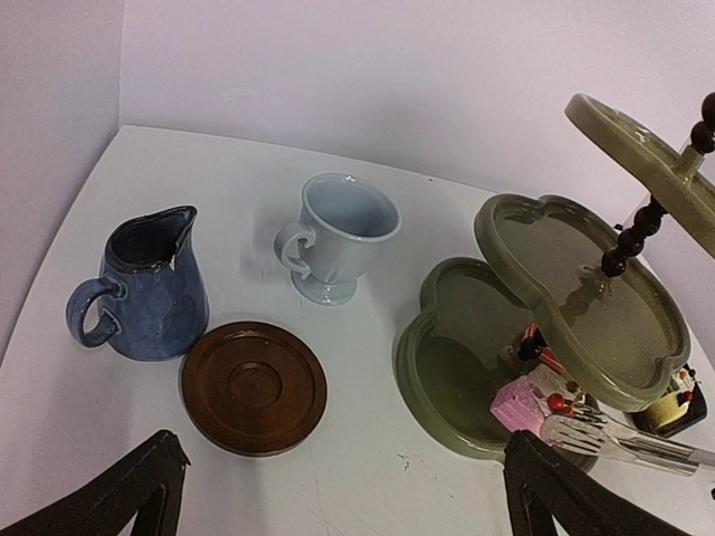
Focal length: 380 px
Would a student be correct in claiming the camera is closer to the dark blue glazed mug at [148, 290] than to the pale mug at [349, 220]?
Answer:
Yes.
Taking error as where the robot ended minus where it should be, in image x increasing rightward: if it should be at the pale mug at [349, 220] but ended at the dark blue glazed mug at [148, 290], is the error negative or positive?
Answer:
Negative.
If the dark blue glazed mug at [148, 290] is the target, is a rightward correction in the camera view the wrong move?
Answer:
Yes.
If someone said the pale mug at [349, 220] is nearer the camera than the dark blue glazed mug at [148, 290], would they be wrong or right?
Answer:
Wrong.
